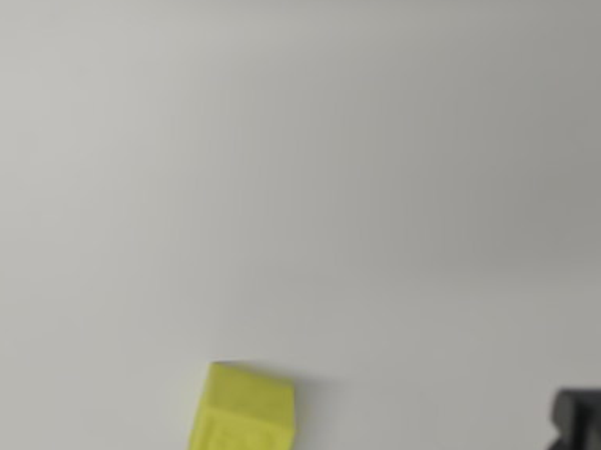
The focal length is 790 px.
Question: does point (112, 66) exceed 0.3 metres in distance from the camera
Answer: yes

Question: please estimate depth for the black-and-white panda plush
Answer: not in this picture

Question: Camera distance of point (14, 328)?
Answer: 0.491 metres

